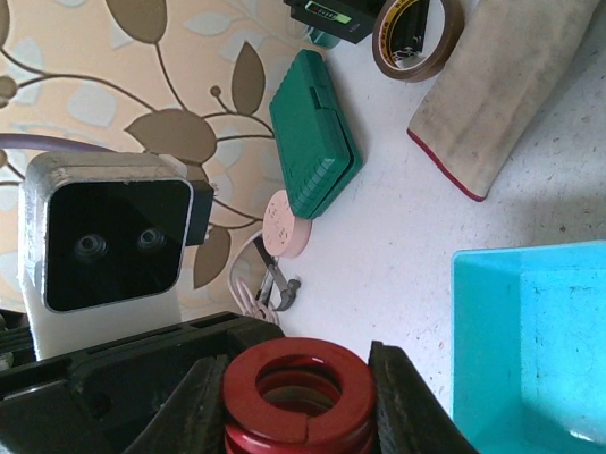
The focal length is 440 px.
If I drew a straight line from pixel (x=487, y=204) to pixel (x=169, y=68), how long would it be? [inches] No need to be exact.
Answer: 19
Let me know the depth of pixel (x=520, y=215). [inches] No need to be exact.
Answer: 14
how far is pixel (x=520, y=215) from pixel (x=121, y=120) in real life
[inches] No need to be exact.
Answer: 21
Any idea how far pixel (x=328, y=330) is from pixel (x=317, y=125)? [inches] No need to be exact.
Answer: 10
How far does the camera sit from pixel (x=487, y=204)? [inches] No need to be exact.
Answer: 15
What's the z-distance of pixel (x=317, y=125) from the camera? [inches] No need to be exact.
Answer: 22
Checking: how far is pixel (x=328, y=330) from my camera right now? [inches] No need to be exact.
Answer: 22
